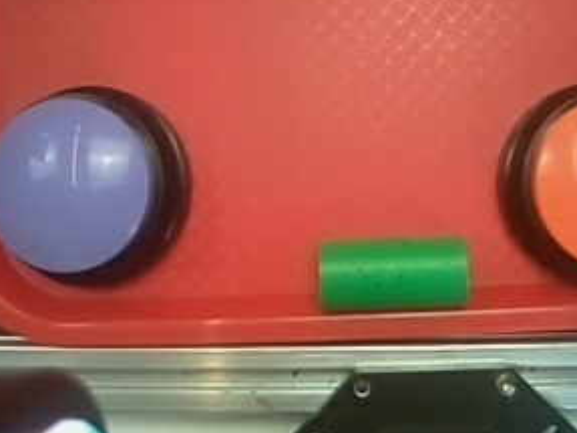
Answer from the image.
(1) At which pixel can you see the purple button, and how far away, in cm?
Solution: column 79, row 186, 27.1 cm
(2) So how far away from us is the green cylinder in this picture?
Solution: 26.9 cm
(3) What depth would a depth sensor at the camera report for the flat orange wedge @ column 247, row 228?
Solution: Not in frame
(4) Estimate the distance between the camera and the spot at column 258, row 129.
Solution: 29.7 cm
